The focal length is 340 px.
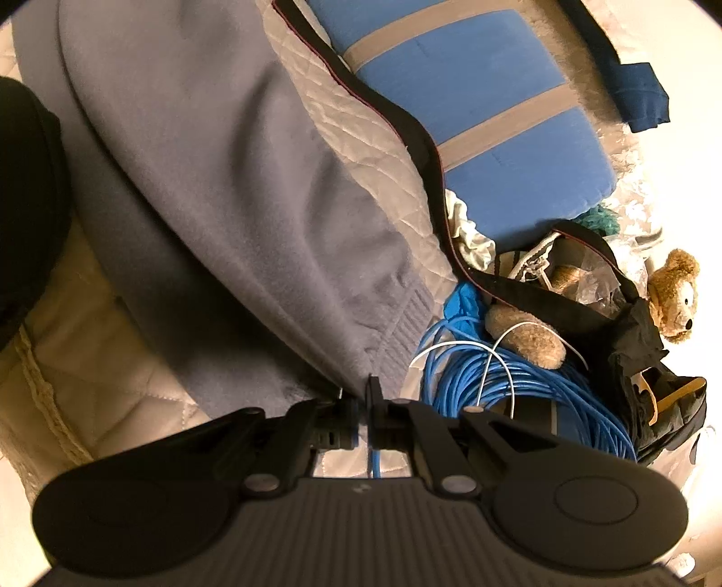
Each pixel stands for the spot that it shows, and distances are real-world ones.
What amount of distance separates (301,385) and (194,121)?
14.6 centimetres

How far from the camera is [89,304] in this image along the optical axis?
0.12m

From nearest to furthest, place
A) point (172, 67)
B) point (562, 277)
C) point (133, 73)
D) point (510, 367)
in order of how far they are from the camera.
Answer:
point (133, 73) → point (172, 67) → point (510, 367) → point (562, 277)

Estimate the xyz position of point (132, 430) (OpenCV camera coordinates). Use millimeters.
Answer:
(-107, 58, 124)

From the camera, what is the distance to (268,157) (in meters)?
0.16

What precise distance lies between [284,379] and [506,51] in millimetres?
569

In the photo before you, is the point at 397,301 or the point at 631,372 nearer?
the point at 397,301

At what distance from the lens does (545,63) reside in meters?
0.39

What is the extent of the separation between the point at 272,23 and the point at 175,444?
0.50m

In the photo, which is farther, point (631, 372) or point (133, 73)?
point (631, 372)

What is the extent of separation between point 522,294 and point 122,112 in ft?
1.59

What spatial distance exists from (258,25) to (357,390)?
0.27 metres

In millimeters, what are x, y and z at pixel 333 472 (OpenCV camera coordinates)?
(-17, 107, 198)

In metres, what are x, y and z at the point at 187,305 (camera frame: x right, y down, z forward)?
(-0.080, 0.000, 0.143)

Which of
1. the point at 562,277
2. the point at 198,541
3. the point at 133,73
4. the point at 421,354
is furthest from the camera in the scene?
the point at 562,277

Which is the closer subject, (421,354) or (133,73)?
(133,73)

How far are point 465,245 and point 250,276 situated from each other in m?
0.40

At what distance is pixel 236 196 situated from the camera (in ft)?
0.47

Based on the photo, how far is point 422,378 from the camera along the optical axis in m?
0.33

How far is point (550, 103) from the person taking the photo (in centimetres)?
40.8

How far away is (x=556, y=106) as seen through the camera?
16.09 inches

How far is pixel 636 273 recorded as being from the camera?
0.45 meters

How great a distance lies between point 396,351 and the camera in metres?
0.20
